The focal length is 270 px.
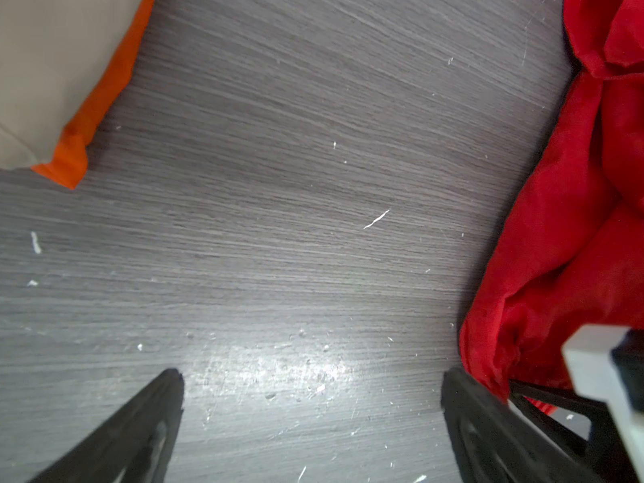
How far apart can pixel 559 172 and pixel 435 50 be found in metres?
0.142

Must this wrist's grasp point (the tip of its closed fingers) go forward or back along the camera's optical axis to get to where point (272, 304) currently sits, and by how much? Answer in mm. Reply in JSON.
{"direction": "forward", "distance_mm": 73}

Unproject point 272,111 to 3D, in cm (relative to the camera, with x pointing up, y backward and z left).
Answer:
(7.1, -15.5, 2.9)

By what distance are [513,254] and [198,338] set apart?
0.239 m

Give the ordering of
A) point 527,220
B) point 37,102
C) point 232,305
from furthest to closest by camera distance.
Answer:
point 527,220
point 232,305
point 37,102

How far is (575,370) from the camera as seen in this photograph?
16.5cm

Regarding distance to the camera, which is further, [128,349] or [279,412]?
[279,412]

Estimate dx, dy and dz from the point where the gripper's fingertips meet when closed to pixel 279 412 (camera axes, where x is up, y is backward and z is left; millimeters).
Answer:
(-57, -85, 22)

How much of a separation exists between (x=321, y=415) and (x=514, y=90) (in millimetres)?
286

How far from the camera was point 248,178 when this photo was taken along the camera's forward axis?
0.154 m

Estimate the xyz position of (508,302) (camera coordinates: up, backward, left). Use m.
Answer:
(-0.046, -0.227, -0.149)

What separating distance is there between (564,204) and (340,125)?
19.9 centimetres

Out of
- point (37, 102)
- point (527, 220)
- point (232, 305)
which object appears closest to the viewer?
point (37, 102)

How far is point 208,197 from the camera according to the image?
0.146m

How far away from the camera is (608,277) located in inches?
8.15

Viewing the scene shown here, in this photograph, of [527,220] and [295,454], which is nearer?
[295,454]

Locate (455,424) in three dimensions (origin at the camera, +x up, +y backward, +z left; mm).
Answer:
(-55, -91, -43)

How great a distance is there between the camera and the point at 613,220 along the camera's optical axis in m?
0.229

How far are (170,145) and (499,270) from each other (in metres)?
0.250

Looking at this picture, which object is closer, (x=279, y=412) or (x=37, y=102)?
(x=37, y=102)

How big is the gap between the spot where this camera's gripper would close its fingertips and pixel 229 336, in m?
0.082

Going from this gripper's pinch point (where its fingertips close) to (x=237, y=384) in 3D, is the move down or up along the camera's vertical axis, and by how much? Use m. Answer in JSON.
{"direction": "down", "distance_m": 0.034}

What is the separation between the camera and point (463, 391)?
87 millimetres

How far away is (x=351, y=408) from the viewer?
0.203 m

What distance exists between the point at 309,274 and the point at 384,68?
138 mm

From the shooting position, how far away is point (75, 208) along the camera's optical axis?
0.123m

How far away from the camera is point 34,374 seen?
0.125 m
